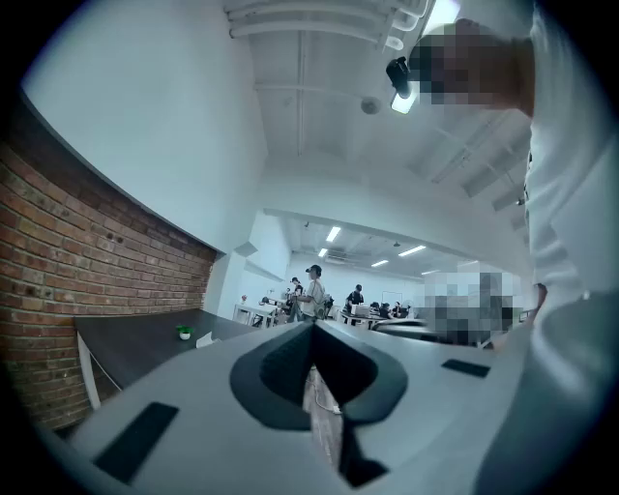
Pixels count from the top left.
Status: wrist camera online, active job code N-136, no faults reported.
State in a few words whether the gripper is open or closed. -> I can't tell for sure.
Find the real distance, not the image one, between the spot seen at (x=204, y=340) and the spot at (x=427, y=190). (Unit: feet) -> ~11.1 ft
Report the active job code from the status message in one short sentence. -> The active job code is N-136.
Depth of the plant seen at (x=184, y=330) from the viewer in feet? -> ~2.0 ft
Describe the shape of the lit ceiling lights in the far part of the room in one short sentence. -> The lights are long, thin rectangles.
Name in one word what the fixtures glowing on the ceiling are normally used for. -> Lighting
